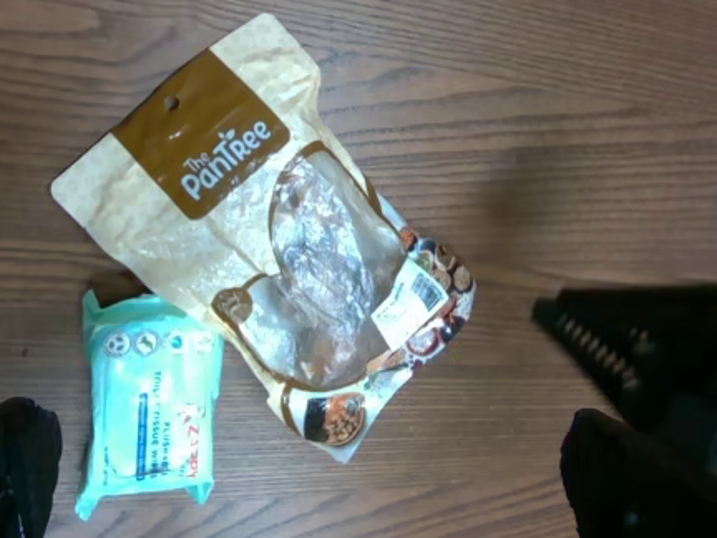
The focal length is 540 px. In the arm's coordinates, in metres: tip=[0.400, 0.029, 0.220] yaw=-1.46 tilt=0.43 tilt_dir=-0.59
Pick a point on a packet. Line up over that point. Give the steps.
Packet: at (155, 354)
Where the gripper would land: (195, 253)
Gap right in the image ≈ -0.022 m
Gap up in the image ≈ -0.054 m
Image right, in the arm's axes = (cos(yaw), sin(yaw)) = (cos(-1.46), sin(-1.46)) = (0.111, -0.994)
Image up, in the arm's axes = (-sin(yaw), cos(yaw)) = (0.994, 0.111)
Move = gap right × image right + gap up × image up = -0.022 × (0.111, -0.994) + (-0.054) × (0.994, 0.111) = (-0.056, 0.016) m
Goal = tip + move = (0.400, 0.029) + (-0.056, 0.016) = (0.344, 0.045) m
Distance to move = √((-0.056)² + 0.016²) = 0.058 m
Lined up already (within 0.02 m)? 0.058 ≥ 0.02, so no
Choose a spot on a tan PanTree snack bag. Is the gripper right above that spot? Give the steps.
Tan PanTree snack bag: at (221, 195)
Where the gripper would land: (195, 253)
Gap right in the image ≈ 0.014 m
Gap up in the image ≈ 0.032 m
Image right, in the arm's axes = (cos(yaw), sin(yaw)) = (cos(-1.46), sin(-1.46)) = (0.111, -0.994)
Image up, in the arm's axes = (-sin(yaw), cos(yaw)) = (0.994, 0.111)
Move = gap right × image right + gap up × image up = 0.014 × (0.111, -0.994) + 0.032 × (0.994, 0.111) = (0.033, -0.010) m
Goal = tip + move = (0.400, 0.029) + (0.033, -0.010) = (0.433, 0.019) m
Distance to move = √(0.033² + (-0.010)²) = 0.034 m
Lined up (within 0.02 m)? 0.034 ≥ 0.02, so no
